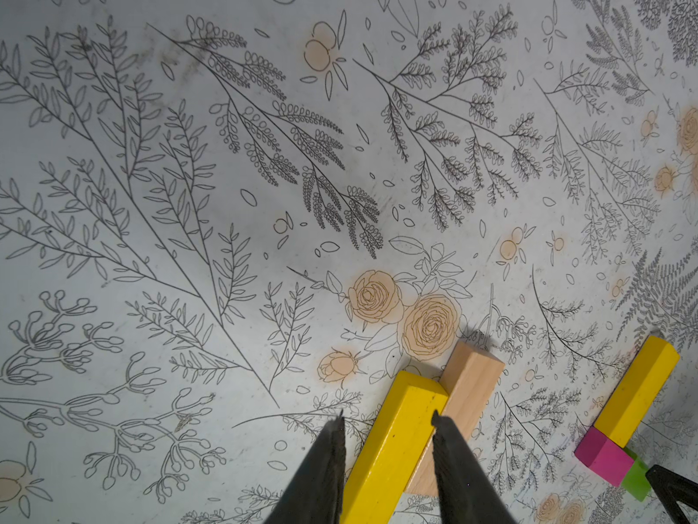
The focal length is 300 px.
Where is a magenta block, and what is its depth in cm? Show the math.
Location: (599, 452)
Edges: (593, 471), (615, 443)
Apparent span = √((615 - 593)² + (471 - 443)²) = 36 px
Physical span ≈ 2.9 cm
Depth = focal length · physical span / apparent span = 300 · 2.9 / 36 = 24.2 cm
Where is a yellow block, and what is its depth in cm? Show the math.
Location: (634, 395)
Edges: (608, 437), (667, 342)
Apparent span = √((667 - 608)² + (437 - 342)²) = 112 px
Physical span ≈ 8.9 cm
Depth = focal length · physical span / apparent span = 300 · 8.9 / 112 = 23.8 cm
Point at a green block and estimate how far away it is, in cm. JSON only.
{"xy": [634, 483], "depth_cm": 28.0}
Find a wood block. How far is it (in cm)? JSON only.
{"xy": [471, 375], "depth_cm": 17.3}
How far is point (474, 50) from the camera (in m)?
0.145
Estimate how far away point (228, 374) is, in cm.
13.7
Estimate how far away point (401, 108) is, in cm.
13.9
